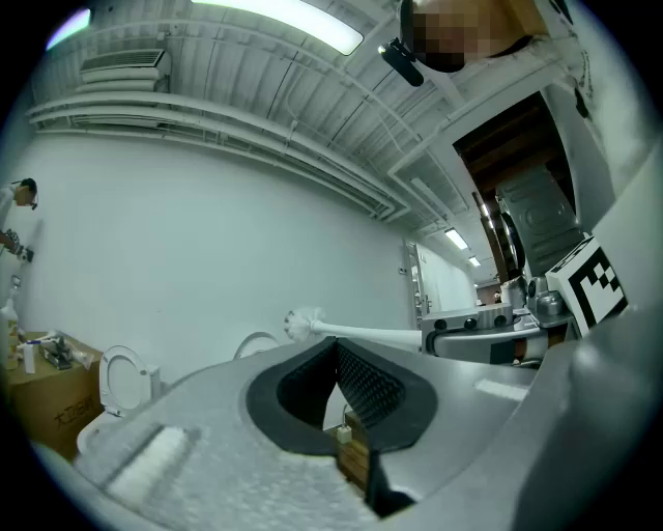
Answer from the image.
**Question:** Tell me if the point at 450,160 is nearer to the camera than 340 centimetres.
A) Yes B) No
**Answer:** A

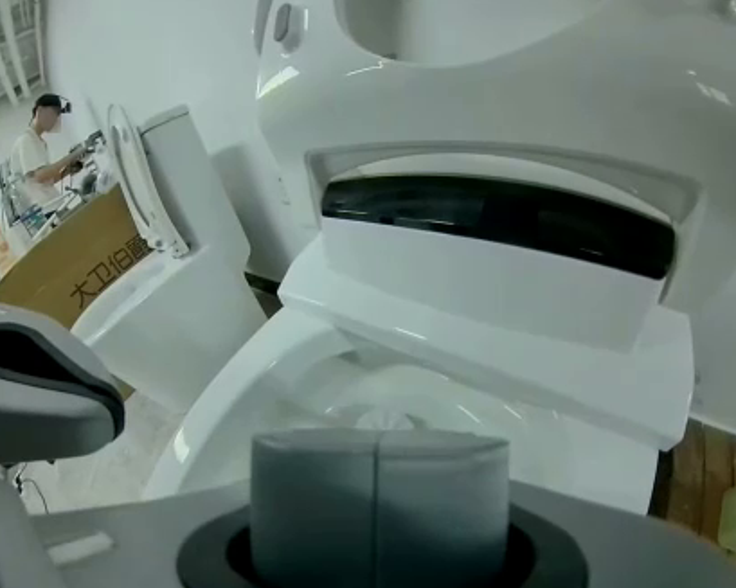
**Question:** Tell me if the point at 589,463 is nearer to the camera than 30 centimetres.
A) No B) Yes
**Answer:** B

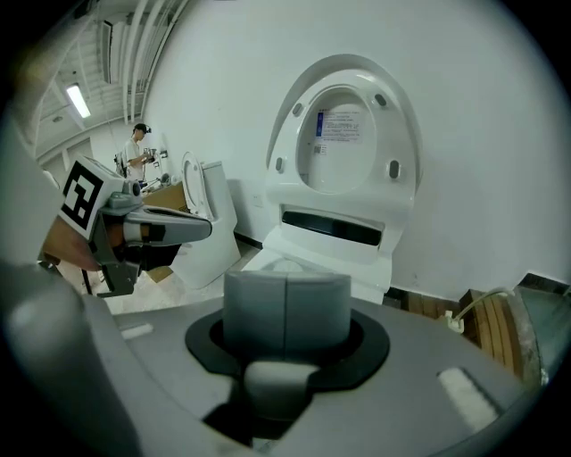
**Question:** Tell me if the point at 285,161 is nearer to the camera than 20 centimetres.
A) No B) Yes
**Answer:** A

